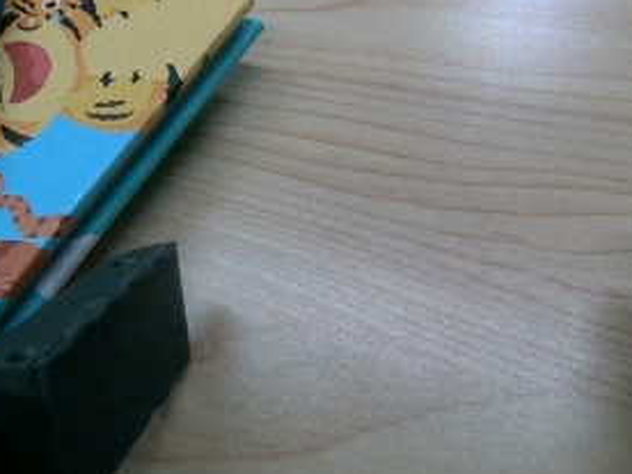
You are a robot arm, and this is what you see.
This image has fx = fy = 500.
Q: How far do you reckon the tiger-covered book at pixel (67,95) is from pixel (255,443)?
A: 8 cm
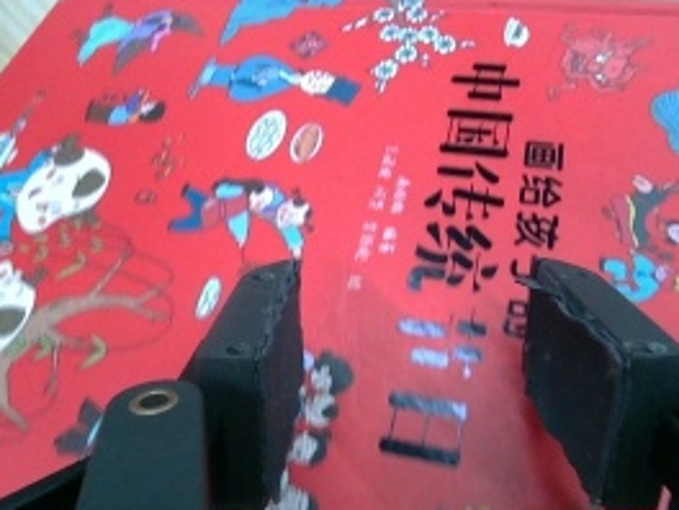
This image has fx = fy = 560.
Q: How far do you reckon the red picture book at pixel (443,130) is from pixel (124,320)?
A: 9 cm
